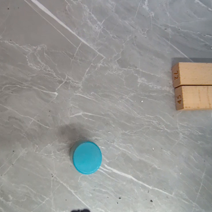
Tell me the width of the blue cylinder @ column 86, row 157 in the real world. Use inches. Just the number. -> 1.1
